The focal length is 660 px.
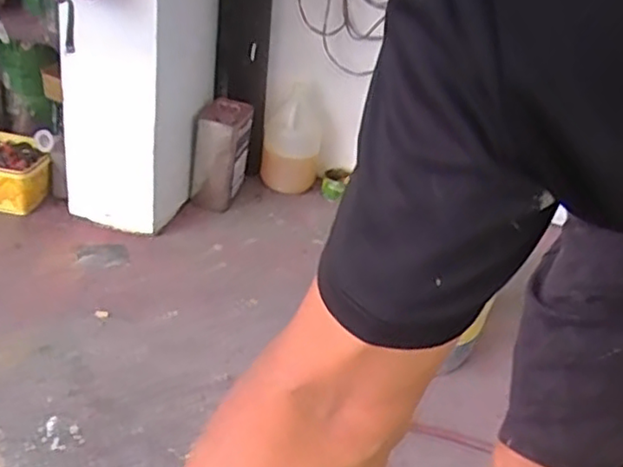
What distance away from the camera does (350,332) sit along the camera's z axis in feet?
0.89

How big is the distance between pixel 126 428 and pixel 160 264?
484 millimetres

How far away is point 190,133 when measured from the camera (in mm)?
1810

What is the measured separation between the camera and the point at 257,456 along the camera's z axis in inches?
11.76

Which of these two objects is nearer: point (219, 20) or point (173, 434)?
point (173, 434)

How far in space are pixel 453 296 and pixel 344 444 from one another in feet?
0.31

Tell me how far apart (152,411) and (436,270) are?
3.309 ft

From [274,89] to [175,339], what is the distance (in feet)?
2.70

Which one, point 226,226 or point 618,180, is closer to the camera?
point 618,180

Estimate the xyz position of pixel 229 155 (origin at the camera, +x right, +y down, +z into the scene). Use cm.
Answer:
(-21.0, -19.9, 169.4)

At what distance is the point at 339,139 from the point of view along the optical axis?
197.2cm

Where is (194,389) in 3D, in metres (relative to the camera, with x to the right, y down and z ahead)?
(-0.213, 0.285, 1.208)

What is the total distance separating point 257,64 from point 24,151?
0.65 meters

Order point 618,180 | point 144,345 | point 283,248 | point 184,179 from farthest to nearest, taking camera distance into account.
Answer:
1. point 184,179
2. point 283,248
3. point 144,345
4. point 618,180

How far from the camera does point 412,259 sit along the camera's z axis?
9.79 inches

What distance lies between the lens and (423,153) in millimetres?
239

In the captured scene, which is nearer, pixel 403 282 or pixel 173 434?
pixel 403 282

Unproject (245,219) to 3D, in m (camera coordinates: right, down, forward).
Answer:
(-0.173, -0.038, 1.747)

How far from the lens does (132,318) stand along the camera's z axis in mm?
1369

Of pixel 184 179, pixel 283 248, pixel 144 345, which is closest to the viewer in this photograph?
pixel 144 345

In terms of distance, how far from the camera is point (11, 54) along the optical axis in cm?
185.3

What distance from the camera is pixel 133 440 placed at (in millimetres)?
1092

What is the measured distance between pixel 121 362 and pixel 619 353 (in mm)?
961
